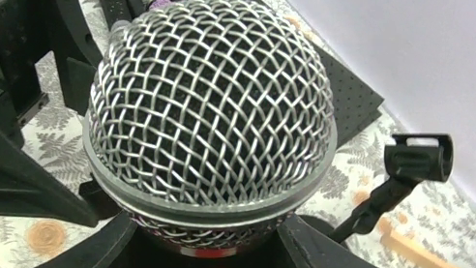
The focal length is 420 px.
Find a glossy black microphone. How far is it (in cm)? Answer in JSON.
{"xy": [209, 128], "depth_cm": 7.6}
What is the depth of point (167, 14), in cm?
8.2
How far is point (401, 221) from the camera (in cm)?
59.9
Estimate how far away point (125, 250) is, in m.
0.092
